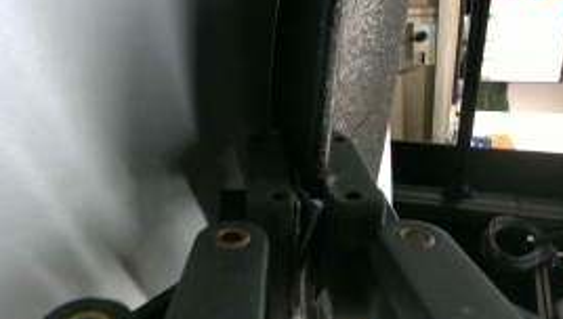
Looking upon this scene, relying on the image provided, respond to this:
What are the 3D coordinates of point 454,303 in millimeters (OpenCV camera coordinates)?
(22, 18, 59)

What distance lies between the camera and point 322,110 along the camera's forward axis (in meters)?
0.093

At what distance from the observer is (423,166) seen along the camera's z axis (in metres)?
1.247

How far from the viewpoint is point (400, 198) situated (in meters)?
1.231

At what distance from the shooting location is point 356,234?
0.266ft

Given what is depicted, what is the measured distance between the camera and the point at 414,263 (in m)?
0.067

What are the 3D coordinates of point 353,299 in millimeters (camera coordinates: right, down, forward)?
(13, 25, 85)

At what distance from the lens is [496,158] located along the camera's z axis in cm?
117.3

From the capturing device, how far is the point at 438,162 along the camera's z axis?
122.7 cm

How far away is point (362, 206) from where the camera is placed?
0.264ft

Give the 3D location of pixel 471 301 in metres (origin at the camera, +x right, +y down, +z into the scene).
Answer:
(0.024, 0.018, 0.060)

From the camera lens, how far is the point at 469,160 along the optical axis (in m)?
1.188
